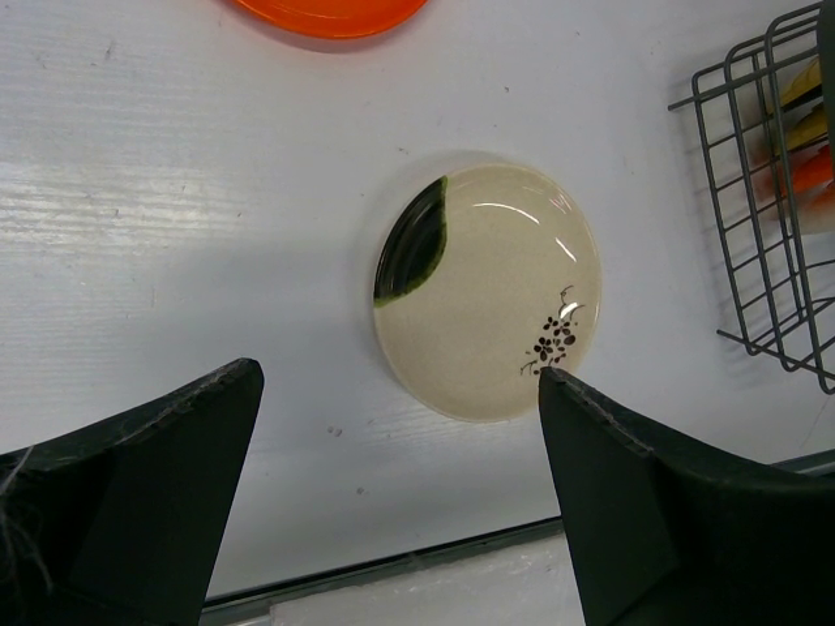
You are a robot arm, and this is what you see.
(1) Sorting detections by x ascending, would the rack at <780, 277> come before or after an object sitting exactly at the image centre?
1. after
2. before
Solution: 1
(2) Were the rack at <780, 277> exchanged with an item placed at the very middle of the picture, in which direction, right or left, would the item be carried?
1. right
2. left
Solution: 1
